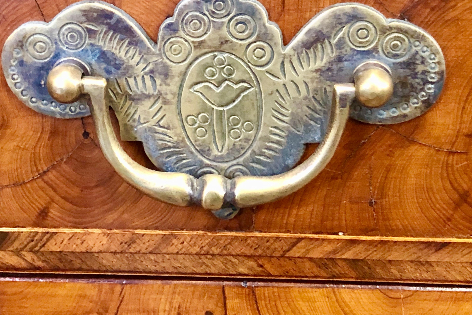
Q1. The brass post knob at x=373, y=84 is how far from the camera?
A1. 15.6 cm.

Q2. What is the distance between the camera and the ornate brass backplate?
A2. 16.6 cm.

Q3. How far is the brass bail handle from me, looking through this camera?
A3. 16.3 cm.

Q4. Report the depth value at pixel x=262, y=134.
A4. 16.9 cm.

Q5. Are the camera and pixel x=425, y=77 separated by more than 30 cm?
A5. No.

Q6. What's the distance to pixel x=257, y=106 from the camera position?
A6. 16.7 cm.

Q7. Estimate the camera's range to pixel x=130, y=243.
A7. 18.1 cm.

